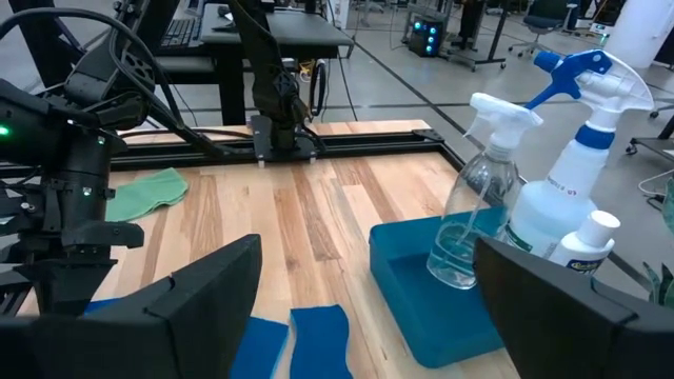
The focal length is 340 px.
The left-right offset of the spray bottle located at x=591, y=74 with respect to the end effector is 23 centimeters right.
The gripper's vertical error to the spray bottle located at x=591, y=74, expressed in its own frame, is 4 centimeters up.
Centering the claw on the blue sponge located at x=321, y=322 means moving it 3 centimeters left and 24 centimeters down.
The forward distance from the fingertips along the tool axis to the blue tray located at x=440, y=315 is 27 centimeters.
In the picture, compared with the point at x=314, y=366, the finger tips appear higher.
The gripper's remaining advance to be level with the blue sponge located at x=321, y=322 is 24 centimeters.
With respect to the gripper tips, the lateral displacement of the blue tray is 12 centimeters right.
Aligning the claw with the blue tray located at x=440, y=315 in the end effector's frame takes 12 centimeters right and 26 centimeters down.
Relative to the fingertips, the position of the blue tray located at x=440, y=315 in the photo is lower.
